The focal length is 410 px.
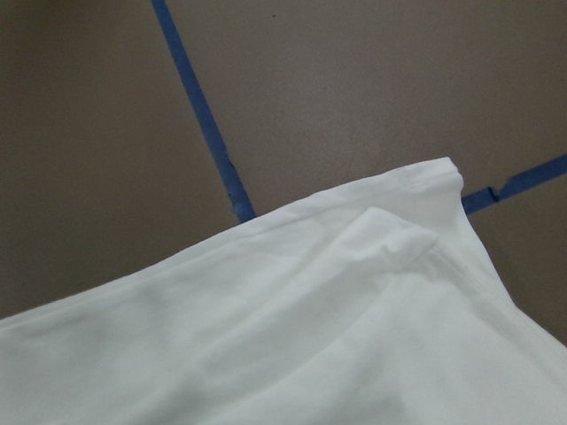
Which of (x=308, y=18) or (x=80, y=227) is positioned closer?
(x=80, y=227)

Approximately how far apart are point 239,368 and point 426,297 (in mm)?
94

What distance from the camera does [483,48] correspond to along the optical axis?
264 mm

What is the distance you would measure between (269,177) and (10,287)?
156 millimetres

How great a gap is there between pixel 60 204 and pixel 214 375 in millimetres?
141

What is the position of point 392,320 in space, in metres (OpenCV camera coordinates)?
(0.051, 0.052, 0.193)

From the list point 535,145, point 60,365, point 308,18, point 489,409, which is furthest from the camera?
point 308,18

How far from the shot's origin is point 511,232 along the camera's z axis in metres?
0.209

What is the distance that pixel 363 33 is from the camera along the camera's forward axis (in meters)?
0.281

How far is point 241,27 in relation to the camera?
29.6 centimetres

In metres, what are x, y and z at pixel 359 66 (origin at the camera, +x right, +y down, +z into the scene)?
(0.049, -0.095, 0.268)

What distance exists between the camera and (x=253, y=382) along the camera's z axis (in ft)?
0.615

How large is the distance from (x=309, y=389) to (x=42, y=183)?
20.1cm

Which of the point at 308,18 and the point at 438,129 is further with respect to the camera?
the point at 308,18

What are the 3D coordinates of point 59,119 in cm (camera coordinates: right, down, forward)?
(-15.1, -6.1, 27.4)

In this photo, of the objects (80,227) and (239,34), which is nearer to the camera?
(80,227)

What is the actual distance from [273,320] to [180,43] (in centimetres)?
21.1

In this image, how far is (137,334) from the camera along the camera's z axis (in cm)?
20.1

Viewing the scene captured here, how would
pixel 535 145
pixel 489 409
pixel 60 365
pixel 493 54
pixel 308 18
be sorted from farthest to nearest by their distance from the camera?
pixel 308 18
pixel 493 54
pixel 535 145
pixel 60 365
pixel 489 409

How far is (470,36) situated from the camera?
269mm

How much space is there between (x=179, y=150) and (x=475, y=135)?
0.177 meters

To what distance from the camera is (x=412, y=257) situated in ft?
0.670

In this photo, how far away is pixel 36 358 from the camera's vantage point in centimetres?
20.1
